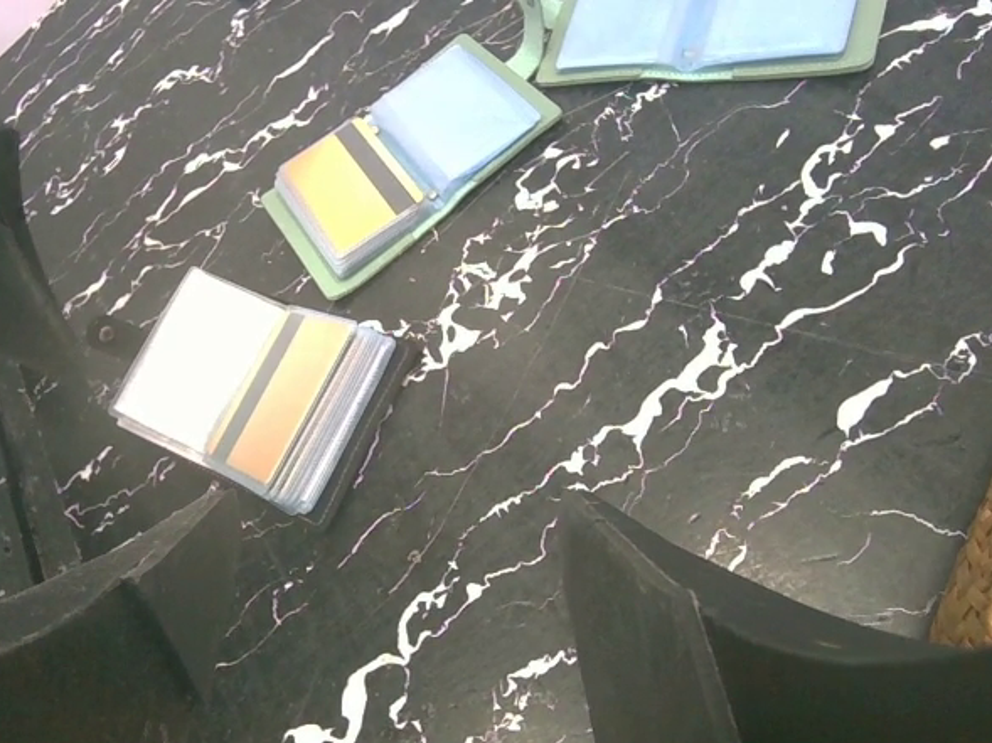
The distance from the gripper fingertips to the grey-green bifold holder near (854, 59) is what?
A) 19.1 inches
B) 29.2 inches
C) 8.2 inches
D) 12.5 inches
D) 12.5 inches

